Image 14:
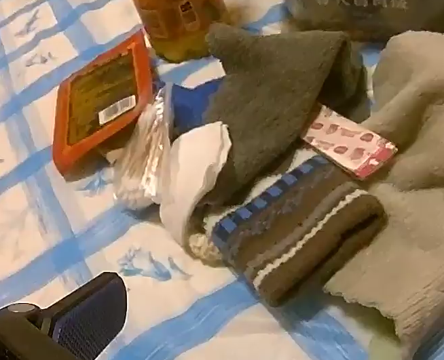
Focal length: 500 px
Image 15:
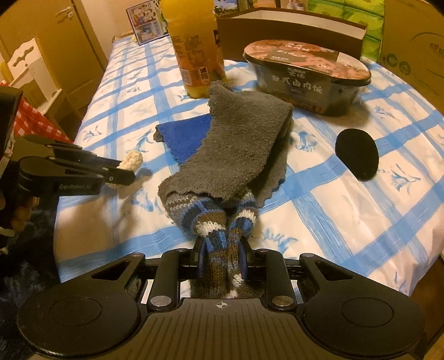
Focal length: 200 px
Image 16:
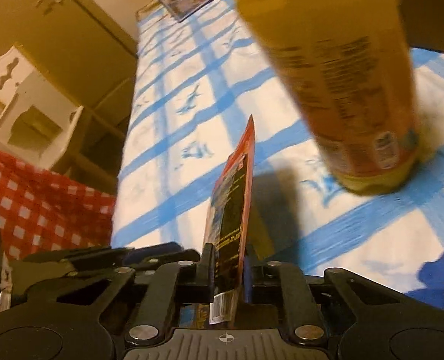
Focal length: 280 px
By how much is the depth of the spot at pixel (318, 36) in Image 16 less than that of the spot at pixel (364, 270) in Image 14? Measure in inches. 6.7
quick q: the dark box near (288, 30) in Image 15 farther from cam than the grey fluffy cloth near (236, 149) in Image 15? yes
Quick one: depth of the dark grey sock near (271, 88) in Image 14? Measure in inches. 13.9
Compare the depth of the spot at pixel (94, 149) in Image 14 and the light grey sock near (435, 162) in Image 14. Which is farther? spot at pixel (94, 149) in Image 14
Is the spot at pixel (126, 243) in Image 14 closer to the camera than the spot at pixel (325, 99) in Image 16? no
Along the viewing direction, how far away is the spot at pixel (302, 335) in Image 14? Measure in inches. 11.6
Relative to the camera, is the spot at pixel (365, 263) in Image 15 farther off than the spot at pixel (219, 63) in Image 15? no
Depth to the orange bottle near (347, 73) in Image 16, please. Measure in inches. 4.6
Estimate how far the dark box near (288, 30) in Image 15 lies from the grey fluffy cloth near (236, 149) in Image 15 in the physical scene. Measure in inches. 12.5
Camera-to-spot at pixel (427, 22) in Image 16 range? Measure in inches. 7.4
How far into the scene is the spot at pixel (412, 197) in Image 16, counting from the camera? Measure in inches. 6.8
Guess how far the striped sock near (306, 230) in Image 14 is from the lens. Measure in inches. 11.7
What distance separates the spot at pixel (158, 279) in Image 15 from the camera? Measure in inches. 2.8
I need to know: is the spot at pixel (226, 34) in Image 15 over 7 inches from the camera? yes
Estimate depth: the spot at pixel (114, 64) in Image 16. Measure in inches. 62.5
